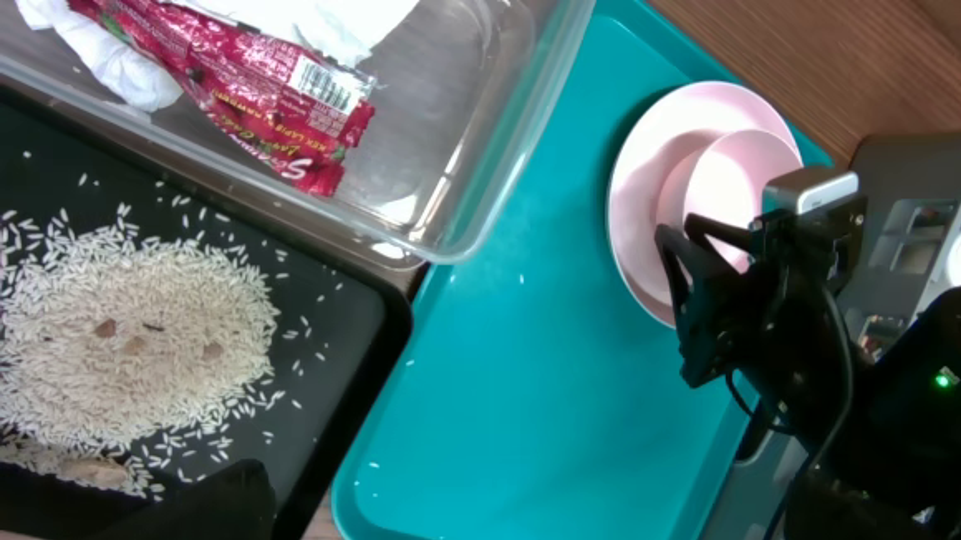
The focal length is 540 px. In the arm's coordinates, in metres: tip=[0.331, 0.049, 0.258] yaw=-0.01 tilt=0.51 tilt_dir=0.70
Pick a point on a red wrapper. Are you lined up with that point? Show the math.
Red wrapper: pixel (285, 101)
Where the gripper would land: (366, 301)
Offset right in the picture ≈ -0.041 m
Offset up in the picture ≈ 0.109 m
Picture right, in the arm's axes = (cos(yaw), sin(yaw)) = (cos(-0.01), sin(-0.01)) = (1.000, -0.010)
Picture up, in the arm's axes = (-sin(yaw), cos(yaw)) = (0.010, 1.000)
Move = offset right × picture right + offset up × picture up = -0.041 × (1.000, -0.010) + 0.109 × (0.010, 1.000) = (-0.040, 0.109) m
New position = tip + move = (0.331, 0.049) + (-0.040, 0.109) = (0.291, 0.158) m
Length of the move = √((-0.040)² + 0.109²) = 0.116 m
Lined up (within 0.02 m)? 0.116 ≥ 0.02, so no
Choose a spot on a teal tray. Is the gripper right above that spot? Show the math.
Teal tray: pixel (532, 477)
Where the gripper would land: (366, 301)
Offset right in the picture ≈ 0.114 m
Offset up in the picture ≈ -0.138 m
Picture right, in the arm's axes = (cos(yaw), sin(yaw)) = (cos(-0.01), sin(-0.01)) = (1.000, -0.010)
Picture up, in the arm's axes = (-sin(yaw), cos(yaw)) = (0.010, 1.000)
Move = offset right × picture right + offset up × picture up = 0.114 × (1.000, -0.010) + (-0.138) × (0.010, 1.000) = (0.113, -0.139) m
New position = tip + move = (0.331, 0.049) + (0.113, -0.139) = (0.444, -0.090) m
Length of the move = √(0.113² + (-0.139)²) = 0.179 m
Lined up (within 0.02 m)? 0.179 ≥ 0.02, so no
